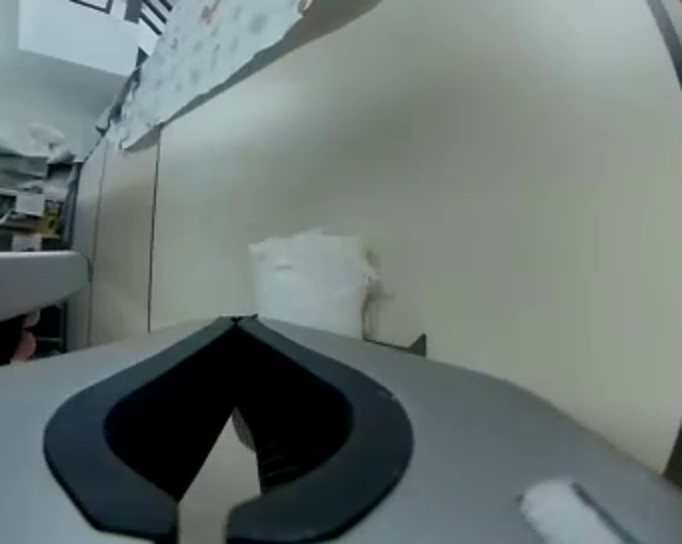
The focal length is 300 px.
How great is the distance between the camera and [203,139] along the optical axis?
19.28 inches

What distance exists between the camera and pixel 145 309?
703 mm

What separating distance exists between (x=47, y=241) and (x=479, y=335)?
3529 millimetres

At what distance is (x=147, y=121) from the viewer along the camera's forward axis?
2.132 ft

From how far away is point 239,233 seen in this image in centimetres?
43.7

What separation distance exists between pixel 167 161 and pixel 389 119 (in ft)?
1.856

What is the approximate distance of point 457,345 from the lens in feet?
0.904

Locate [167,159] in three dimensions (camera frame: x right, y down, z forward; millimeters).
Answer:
(-406, -255, 598)

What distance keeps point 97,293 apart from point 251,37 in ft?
4.305

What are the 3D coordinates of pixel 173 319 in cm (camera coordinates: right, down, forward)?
(-34.0, 11.7, 58.8)

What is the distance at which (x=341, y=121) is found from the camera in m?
0.317

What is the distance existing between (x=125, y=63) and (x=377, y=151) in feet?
9.336

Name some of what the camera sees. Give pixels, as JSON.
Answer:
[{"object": "roll", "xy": [313, 281]}]

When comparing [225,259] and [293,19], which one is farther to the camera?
[225,259]

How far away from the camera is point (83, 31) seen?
4.355ft

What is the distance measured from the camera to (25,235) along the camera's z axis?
1.946 metres

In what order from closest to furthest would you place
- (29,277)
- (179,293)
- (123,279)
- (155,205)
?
(29,277), (179,293), (155,205), (123,279)

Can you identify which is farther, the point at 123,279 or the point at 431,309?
the point at 123,279
